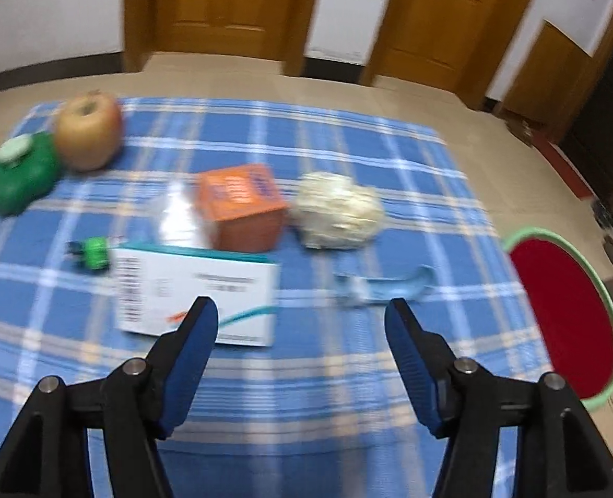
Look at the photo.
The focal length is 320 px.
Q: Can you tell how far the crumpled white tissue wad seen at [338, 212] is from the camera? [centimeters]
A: about 21 cm
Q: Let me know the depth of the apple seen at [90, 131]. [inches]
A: about 8 in
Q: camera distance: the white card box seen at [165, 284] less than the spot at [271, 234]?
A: yes
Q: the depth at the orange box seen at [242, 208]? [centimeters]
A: about 18 cm
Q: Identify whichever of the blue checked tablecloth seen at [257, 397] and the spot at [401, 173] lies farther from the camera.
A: the spot at [401, 173]
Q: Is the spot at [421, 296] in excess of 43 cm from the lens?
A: no
